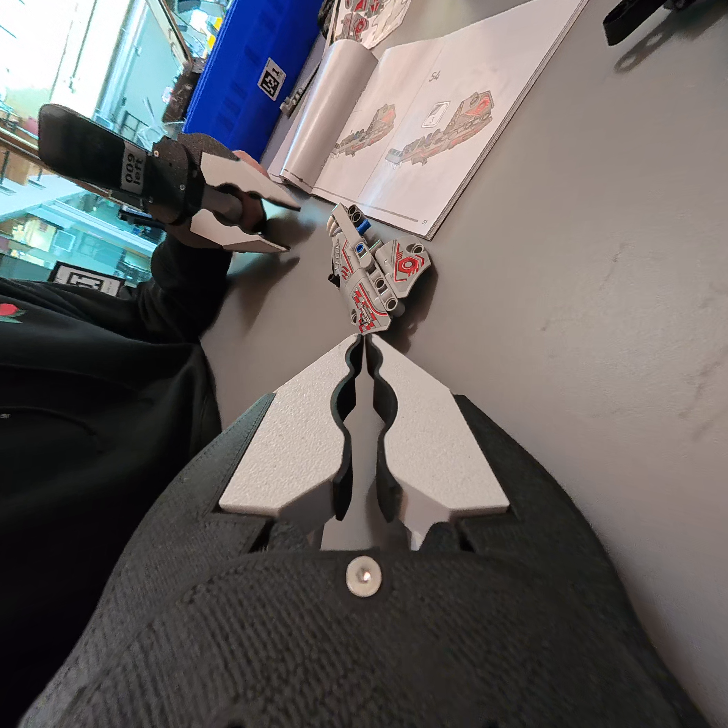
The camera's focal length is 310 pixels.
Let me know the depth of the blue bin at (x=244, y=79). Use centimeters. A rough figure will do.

around 44 cm

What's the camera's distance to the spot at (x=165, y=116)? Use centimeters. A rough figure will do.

around 130 cm

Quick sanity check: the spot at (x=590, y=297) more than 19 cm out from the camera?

no

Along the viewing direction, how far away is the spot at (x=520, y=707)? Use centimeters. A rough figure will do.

around 4 cm

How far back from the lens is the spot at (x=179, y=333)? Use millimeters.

around 459 mm

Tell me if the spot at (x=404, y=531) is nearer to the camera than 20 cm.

yes

